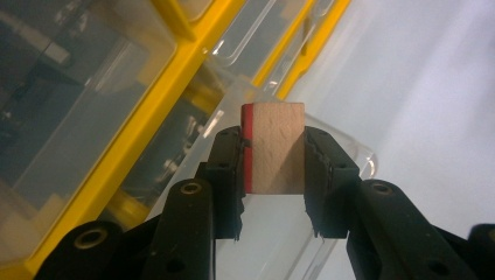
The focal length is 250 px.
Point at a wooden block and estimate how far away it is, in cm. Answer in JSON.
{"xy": [272, 121], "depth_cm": 8.5}
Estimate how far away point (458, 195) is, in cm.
27.4
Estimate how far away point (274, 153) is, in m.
0.085
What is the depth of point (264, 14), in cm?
14.4
